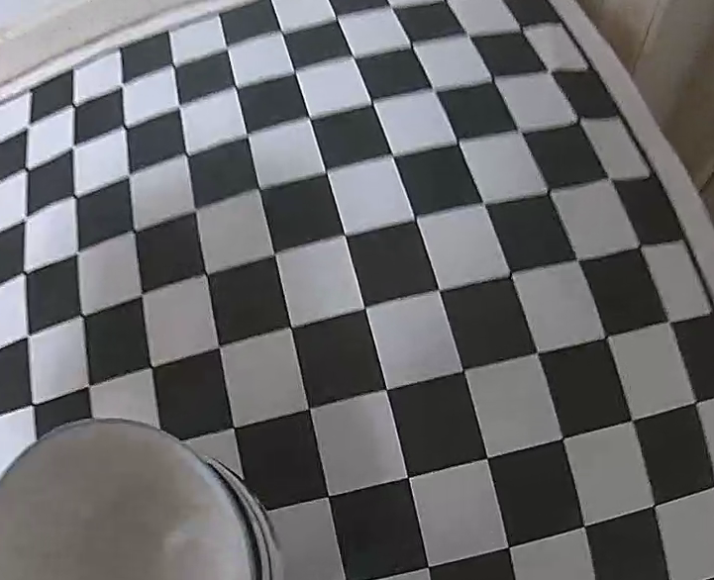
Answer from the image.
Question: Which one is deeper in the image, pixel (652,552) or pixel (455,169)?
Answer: pixel (455,169)

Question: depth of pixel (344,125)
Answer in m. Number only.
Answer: 0.391

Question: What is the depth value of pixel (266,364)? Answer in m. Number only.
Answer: 0.330

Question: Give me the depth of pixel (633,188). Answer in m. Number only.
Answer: 0.358

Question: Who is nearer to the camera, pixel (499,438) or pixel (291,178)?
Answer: pixel (499,438)

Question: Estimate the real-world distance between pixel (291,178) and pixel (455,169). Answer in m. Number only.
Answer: 0.099

